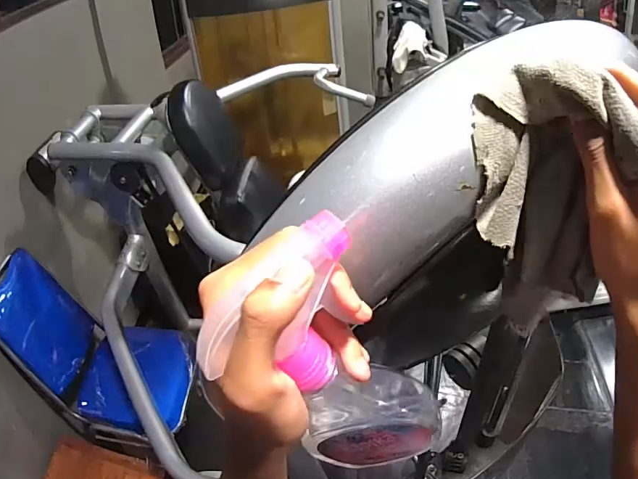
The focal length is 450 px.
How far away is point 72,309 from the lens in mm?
1338

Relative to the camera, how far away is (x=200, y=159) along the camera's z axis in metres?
1.162

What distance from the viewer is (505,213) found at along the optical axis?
9.10 inches

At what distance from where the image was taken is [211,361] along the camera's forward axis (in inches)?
7.05

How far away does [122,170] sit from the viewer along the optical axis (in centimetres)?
118.1

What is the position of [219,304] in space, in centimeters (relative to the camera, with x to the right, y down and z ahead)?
(-4.2, 2.8, 18.3)

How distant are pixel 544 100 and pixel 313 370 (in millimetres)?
183

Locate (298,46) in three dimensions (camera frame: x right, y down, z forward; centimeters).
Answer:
(-9.7, -74.9, 163.0)

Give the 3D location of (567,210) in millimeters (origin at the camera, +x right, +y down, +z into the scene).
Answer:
(144, -14, 231)

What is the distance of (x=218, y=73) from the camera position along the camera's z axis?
6.384ft

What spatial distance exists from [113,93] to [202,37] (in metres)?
0.474

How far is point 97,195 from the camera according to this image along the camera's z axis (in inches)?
53.74

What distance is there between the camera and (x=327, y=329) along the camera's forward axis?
8.95 inches

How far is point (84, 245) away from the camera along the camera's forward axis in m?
1.622
